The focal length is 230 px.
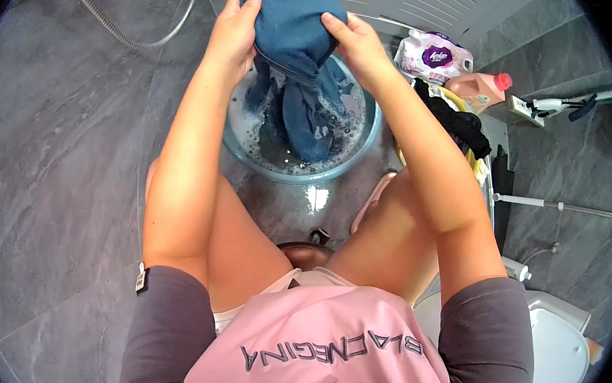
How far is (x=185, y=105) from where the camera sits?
0.205 m

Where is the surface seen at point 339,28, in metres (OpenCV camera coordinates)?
(0.042, -0.194, 0.216)

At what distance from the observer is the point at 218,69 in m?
0.196

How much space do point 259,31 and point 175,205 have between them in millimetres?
224

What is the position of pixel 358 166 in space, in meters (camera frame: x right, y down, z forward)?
(0.183, -0.086, 0.768)

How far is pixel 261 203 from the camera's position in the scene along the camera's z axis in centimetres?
75.4

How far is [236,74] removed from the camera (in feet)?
0.738

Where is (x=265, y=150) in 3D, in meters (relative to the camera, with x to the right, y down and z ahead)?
(-0.117, -0.120, 0.640)

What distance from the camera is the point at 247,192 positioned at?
29.42 inches

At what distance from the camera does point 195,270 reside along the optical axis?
24.2 centimetres

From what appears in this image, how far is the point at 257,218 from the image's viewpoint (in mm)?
753

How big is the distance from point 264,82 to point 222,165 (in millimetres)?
308

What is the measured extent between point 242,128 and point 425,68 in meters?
0.715

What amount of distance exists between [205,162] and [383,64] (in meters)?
0.241

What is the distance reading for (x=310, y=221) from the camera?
75.1cm

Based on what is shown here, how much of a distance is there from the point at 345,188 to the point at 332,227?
0.140 m

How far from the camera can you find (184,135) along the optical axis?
0.687 feet

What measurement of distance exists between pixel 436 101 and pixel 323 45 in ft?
1.720
